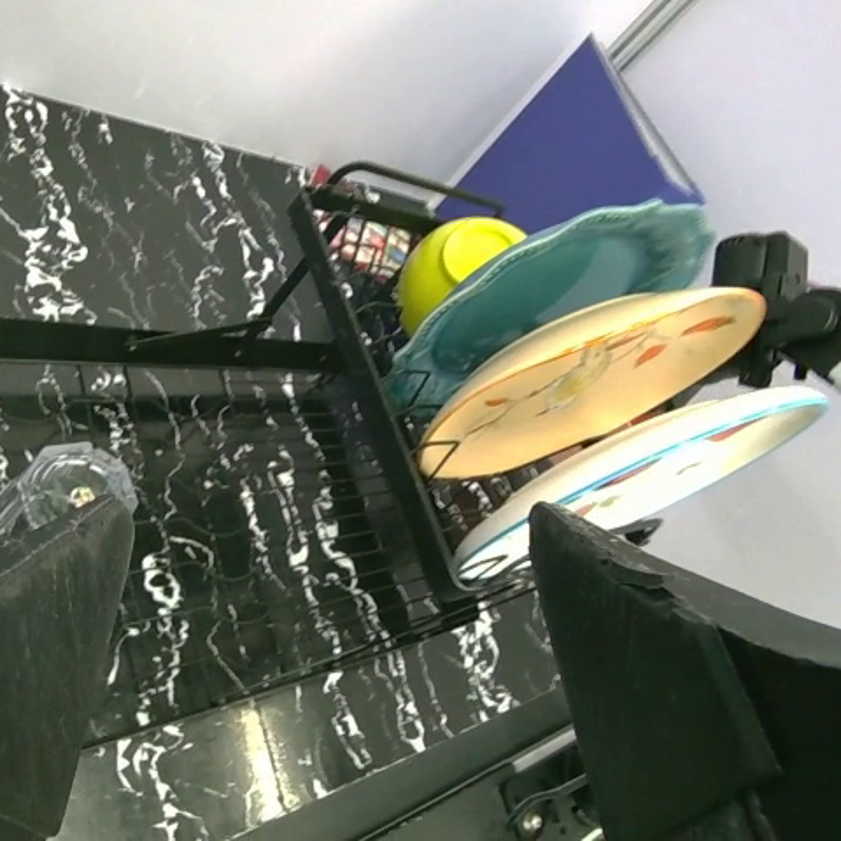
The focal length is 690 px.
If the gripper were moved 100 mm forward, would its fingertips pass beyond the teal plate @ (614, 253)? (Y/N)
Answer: N
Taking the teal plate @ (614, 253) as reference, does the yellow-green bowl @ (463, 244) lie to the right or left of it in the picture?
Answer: left
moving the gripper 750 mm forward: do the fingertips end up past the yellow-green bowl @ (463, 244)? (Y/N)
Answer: Y
